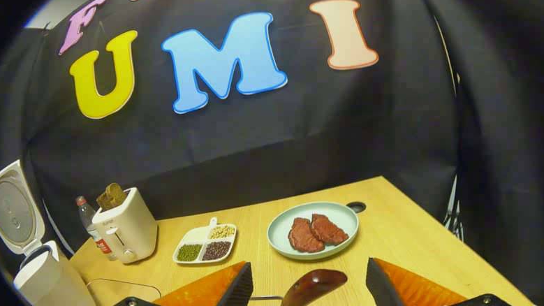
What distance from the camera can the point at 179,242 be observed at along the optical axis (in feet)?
1.80

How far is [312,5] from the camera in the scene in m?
0.59

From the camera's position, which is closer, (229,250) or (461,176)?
(229,250)

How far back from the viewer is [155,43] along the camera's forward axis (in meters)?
0.61

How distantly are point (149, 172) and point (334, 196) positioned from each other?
2.009 feet

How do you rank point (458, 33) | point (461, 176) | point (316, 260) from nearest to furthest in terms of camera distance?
point (316, 260)
point (458, 33)
point (461, 176)

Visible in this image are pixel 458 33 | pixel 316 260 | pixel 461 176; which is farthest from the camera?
pixel 461 176

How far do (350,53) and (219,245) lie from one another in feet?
2.37

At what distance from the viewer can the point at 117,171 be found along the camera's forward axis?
2.248 ft

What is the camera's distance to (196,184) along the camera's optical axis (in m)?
0.70

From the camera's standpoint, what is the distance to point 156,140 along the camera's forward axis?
674mm

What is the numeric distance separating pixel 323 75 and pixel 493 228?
2.464 feet

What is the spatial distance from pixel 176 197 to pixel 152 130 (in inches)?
10.45

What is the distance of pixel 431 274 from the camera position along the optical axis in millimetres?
234

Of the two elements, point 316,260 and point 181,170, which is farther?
point 181,170

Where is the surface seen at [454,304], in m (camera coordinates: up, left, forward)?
(-0.073, -0.074, 0.048)

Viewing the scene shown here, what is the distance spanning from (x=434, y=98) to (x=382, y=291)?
2.342 feet

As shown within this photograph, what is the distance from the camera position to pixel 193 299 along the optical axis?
86 millimetres

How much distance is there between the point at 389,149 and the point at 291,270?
0.52 m

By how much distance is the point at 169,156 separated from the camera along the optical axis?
684mm

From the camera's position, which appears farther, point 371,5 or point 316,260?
point 371,5

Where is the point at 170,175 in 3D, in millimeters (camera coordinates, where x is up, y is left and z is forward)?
(-78, 345, 694)

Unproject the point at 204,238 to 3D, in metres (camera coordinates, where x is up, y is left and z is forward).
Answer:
(-0.246, 0.185, 0.530)
